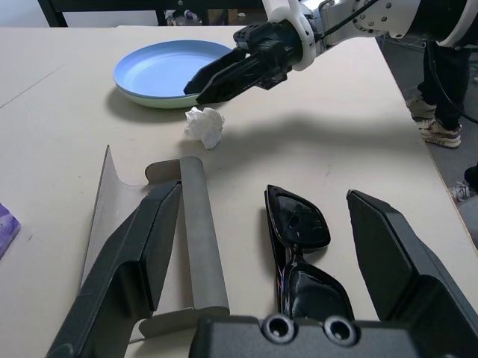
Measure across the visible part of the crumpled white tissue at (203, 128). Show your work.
True span ≈ 4.4 cm
Opposite edges: (185, 128), (222, 128)
Span in the image = 222 − 185 = 37 px
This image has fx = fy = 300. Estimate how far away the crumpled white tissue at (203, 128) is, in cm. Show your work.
Depth = focal length × true span / span in the image = 300 × 4.4 / 37 = 35.7 cm
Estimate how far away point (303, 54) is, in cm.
29.8
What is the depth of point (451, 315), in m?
0.07
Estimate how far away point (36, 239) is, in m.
0.26
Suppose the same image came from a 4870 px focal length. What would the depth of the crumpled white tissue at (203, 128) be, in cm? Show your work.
Depth = focal length × true span / span in the image = 4870 × 4.4 / 37 = 579.1 cm
